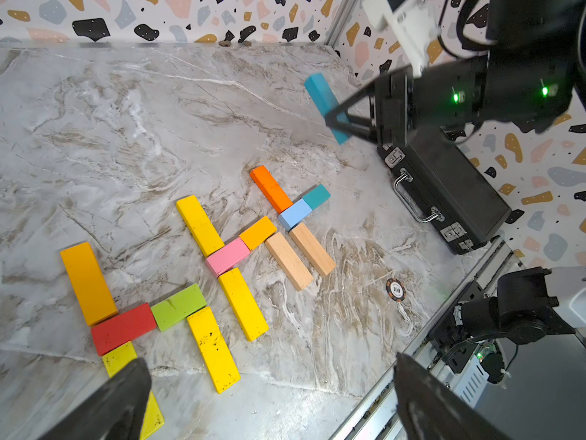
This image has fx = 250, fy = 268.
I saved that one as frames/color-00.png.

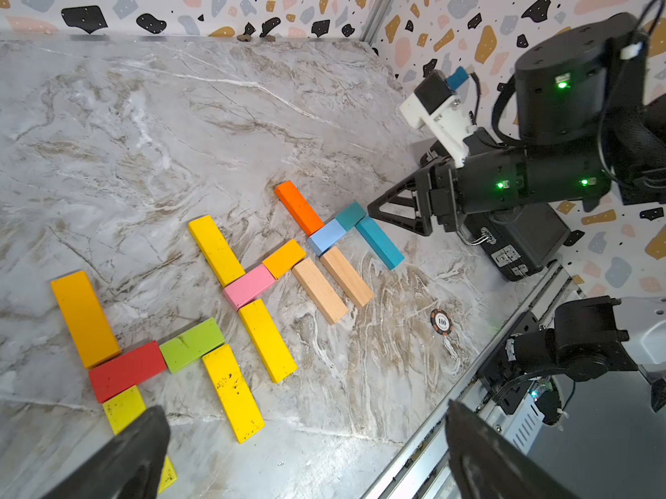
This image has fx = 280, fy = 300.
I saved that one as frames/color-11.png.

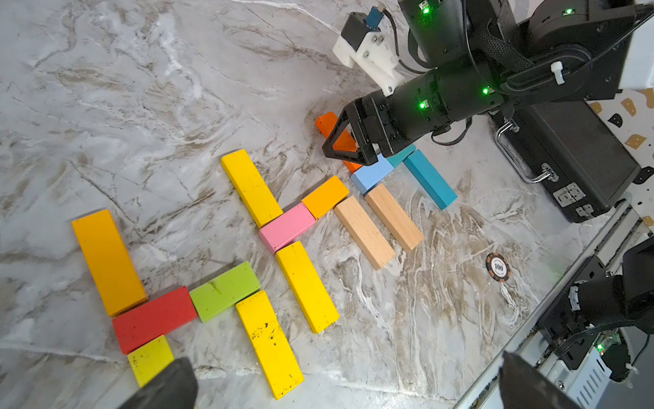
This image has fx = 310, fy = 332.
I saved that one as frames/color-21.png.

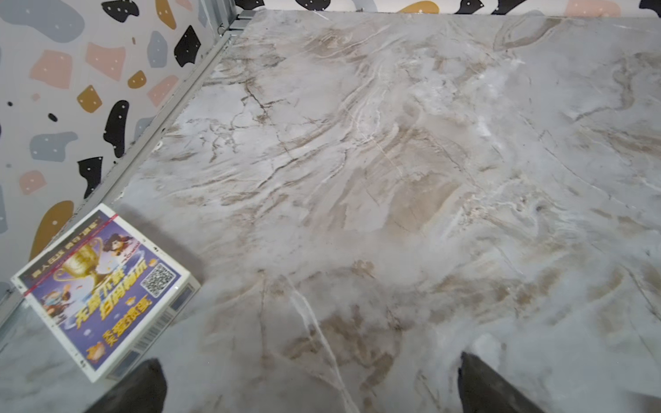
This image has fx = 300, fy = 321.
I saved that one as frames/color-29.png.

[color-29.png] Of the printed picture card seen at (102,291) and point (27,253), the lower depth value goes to the printed picture card seen at (102,291).
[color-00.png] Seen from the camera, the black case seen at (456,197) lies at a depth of 560 millimeters.
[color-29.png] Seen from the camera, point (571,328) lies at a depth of 155 millimeters.
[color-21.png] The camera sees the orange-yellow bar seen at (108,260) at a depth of 292 millimeters.
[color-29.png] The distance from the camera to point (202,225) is 198 millimeters.
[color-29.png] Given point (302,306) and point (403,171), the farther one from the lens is point (403,171).
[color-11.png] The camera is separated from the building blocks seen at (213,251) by 335 millimeters.
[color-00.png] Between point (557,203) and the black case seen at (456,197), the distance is 237 millimeters.
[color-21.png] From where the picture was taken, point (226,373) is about 292 millimeters away.
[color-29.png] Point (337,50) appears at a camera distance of 328 millimeters.
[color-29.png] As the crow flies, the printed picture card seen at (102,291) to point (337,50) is 299 millimeters.
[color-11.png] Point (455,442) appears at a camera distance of 89 millimeters.
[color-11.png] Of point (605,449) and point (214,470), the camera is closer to point (214,470).
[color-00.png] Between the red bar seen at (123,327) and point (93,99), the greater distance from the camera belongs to point (93,99).
